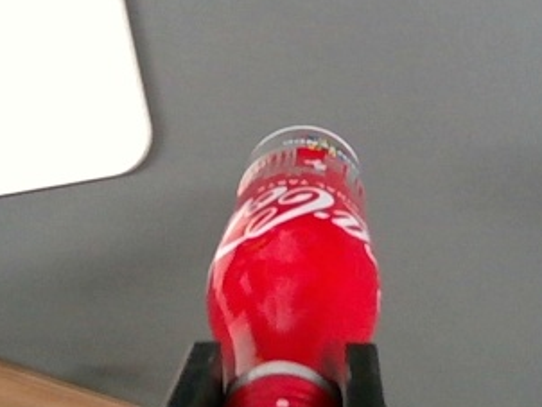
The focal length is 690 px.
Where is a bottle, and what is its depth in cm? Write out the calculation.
Position in the image: (295, 282)
Opposite edges: (214, 333), (372, 333)
Size in the image = 372 - 214 = 158 px
True size: about 4.2 cm
Distance from the camera = focal length * true size / size in the image = 690 * 4.2 / 158 = 18.3 cm
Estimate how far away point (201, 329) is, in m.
0.558
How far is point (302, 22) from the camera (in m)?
0.518
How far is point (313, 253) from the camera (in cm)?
18.7
